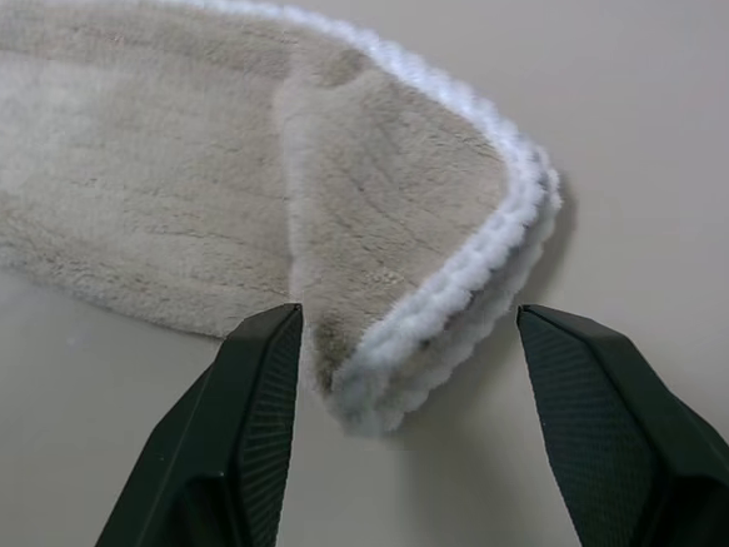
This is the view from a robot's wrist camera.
Seen from the camera, the surface at x=60, y=230 lies at a depth of 13.2cm.
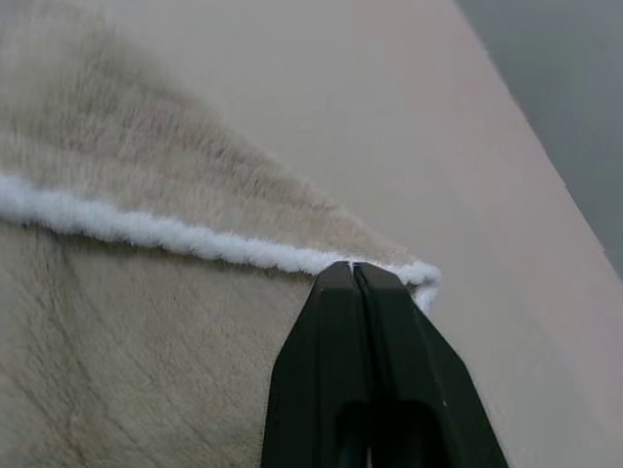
Seen from the camera, the surface at x=282, y=217 lies at a depth of 11.6cm.
